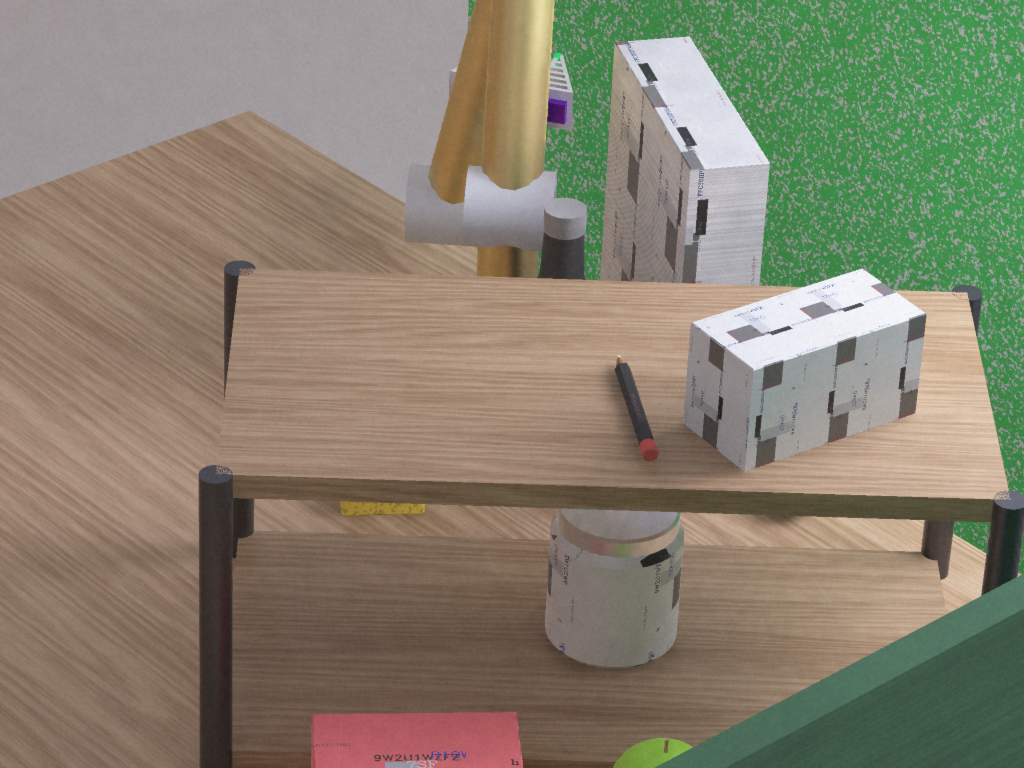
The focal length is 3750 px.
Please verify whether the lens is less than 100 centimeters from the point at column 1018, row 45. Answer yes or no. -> No.
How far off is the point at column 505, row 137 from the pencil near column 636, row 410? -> 37 centimeters.
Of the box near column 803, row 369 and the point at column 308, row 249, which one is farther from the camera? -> The point at column 308, row 249.
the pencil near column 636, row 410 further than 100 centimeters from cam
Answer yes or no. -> Yes.
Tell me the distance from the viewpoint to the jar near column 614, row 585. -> 248 centimeters.
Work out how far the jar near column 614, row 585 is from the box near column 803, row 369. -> 24 centimeters.
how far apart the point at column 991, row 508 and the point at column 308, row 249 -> 85 centimeters.
